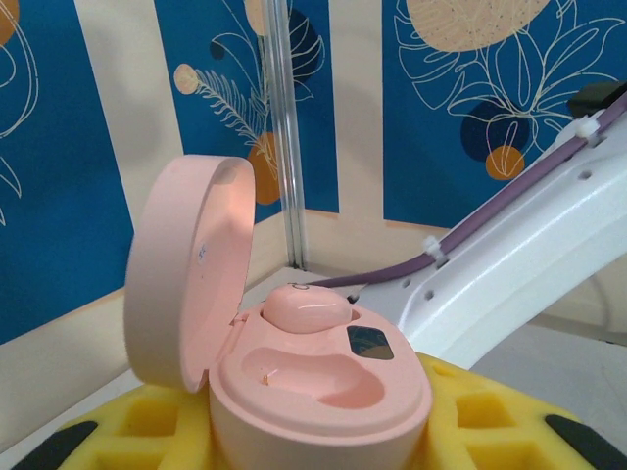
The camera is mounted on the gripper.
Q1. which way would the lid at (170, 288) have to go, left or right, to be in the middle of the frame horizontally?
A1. right

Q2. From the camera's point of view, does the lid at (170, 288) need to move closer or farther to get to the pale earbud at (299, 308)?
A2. farther

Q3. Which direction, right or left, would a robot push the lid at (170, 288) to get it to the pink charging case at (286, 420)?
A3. right

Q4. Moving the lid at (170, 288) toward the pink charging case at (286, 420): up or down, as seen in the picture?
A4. down

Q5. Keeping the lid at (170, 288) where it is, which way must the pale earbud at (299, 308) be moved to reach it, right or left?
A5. left

